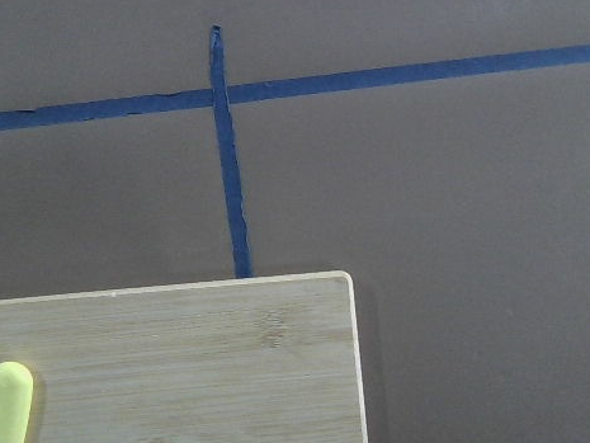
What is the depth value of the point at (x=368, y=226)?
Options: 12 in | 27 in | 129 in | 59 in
12 in
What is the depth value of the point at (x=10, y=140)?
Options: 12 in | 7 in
12 in
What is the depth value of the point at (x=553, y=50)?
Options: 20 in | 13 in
13 in
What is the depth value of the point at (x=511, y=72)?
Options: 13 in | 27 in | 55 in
13 in
